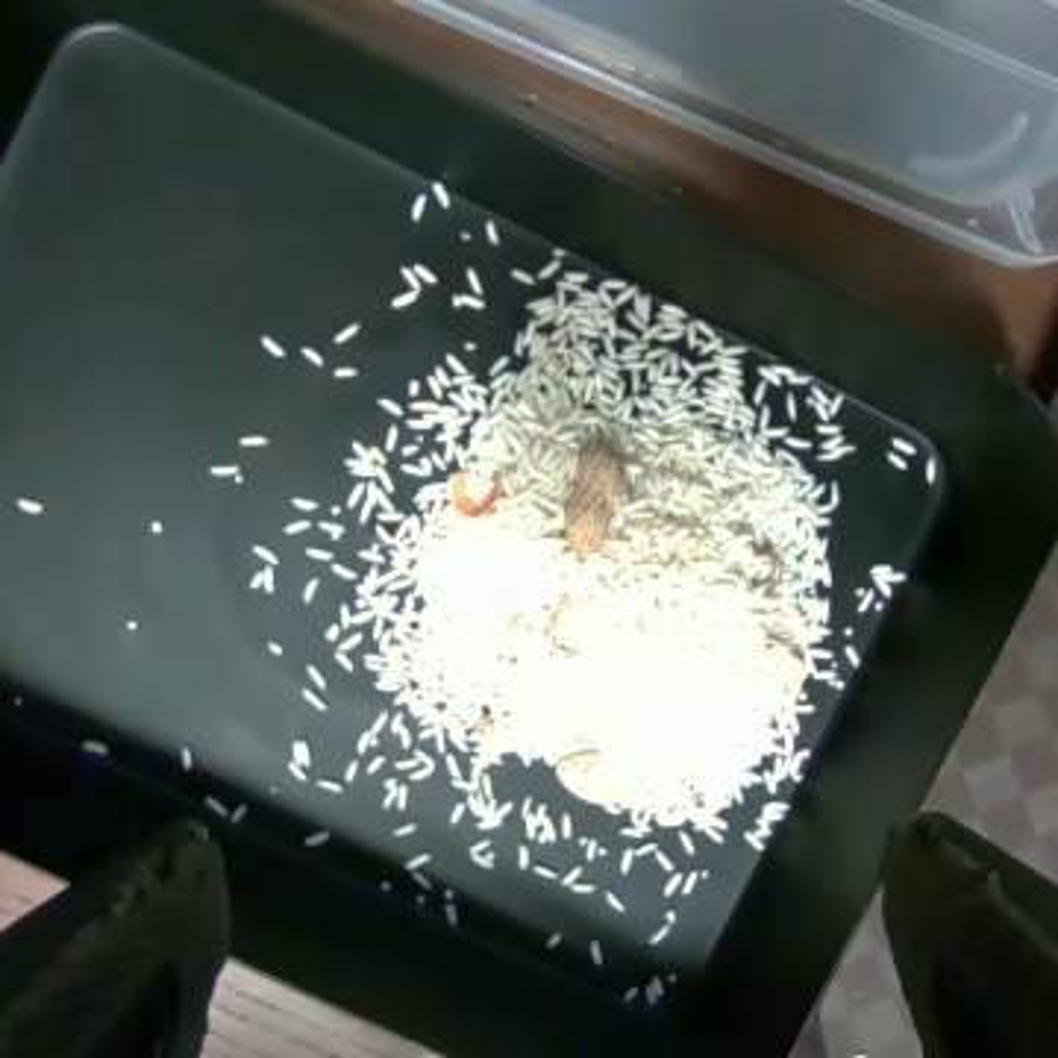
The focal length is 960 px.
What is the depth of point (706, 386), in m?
0.239
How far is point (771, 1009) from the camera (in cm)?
22.2
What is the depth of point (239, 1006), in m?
0.245
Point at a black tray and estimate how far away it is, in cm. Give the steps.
Position in the image: (177, 192)
Opposite edges: (217, 798), (532, 141)
Size in pixels = sqrt((532 - 217)^2 + (798 - 141)^2) = 729 px
Physical size: about 17.5 cm
Depth = focal length * physical size / size in pixels = 960 * 17.5 / 729 = 23.0 cm
